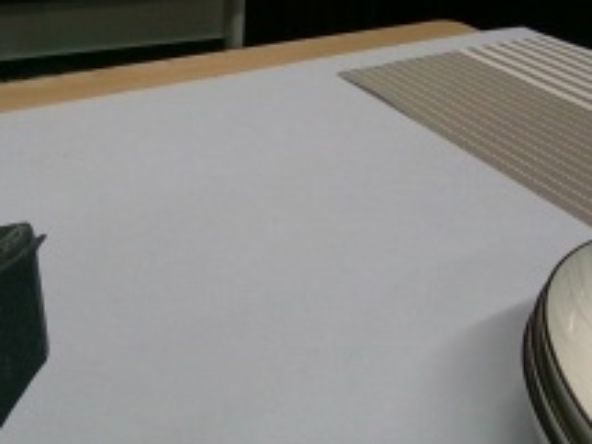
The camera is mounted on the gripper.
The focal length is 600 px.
[INFO] the point at (309, 15) camera range: 194.3 centimetres
[INFO] camera range to the point at (359, 183): 37.1 centimetres
[INFO] spatial distance the point at (254, 97) to the point at (318, 359): 26.3 centimetres
[INFO] depth order the point at (318, 359) vs the point at (194, 97) - farther: the point at (194, 97)
[INFO] estimated depth of the point at (472, 263): 31.7 centimetres
